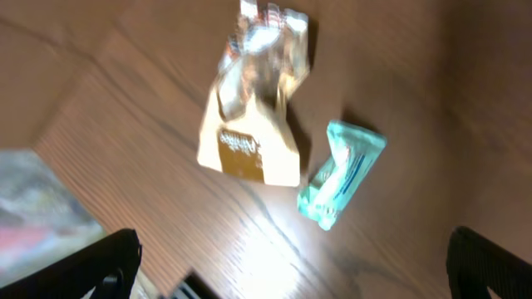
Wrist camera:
(1) Which side of the gripper, left or right, faces toward the small teal soft packet at (357, 144) in the camera image?
Solution: right
(2) In the camera view, is neither 'the gripper is right of the small teal soft packet at (357, 144)' nor 'the small teal soft packet at (357, 144) is left of the gripper' false?
Solution: no
